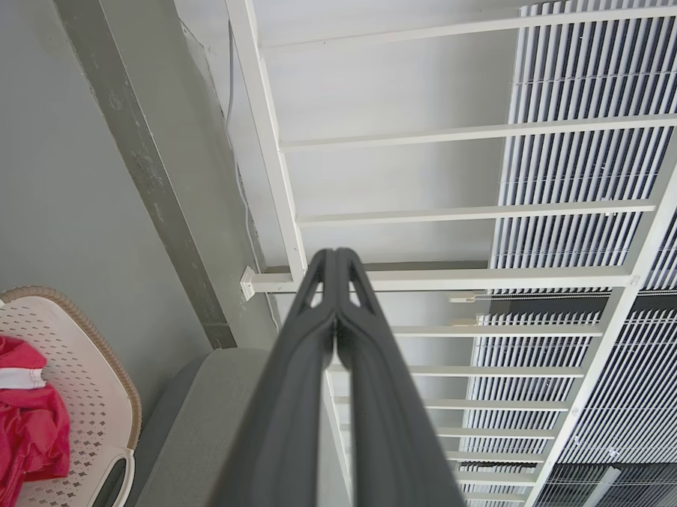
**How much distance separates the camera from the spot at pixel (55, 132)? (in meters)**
Roughly 0.507 meters from the viewpoint.

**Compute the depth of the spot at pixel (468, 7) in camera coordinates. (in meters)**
Estimated at 0.772 meters.

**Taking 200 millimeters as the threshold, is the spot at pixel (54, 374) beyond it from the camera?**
Yes

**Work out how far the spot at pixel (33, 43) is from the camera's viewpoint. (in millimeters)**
It's roughly 468 millimeters from the lens.

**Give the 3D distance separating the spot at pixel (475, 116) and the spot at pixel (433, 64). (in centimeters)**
Somewhere around 17.2 centimeters.

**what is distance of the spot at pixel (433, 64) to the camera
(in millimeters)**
Somewhere near 865 millimeters.

